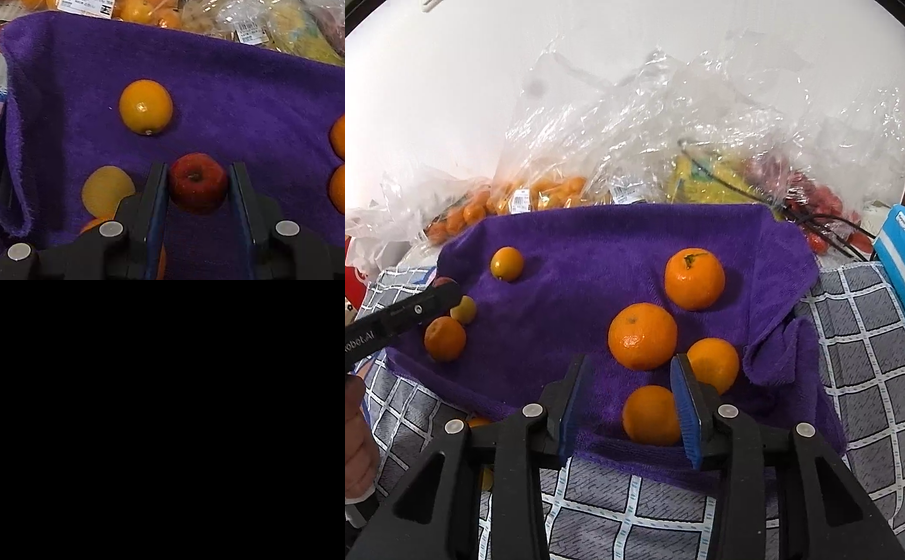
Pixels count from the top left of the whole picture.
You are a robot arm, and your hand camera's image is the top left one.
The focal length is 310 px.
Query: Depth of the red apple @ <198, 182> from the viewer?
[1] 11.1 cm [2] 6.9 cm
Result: 1
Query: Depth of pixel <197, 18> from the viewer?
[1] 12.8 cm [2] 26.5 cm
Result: 2
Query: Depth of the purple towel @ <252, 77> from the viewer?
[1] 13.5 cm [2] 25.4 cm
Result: 2
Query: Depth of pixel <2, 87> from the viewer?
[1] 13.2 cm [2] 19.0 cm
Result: 2
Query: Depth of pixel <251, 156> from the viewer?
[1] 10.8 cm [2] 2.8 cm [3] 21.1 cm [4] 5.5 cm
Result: 3
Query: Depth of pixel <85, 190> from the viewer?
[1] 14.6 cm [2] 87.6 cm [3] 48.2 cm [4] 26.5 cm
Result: 1
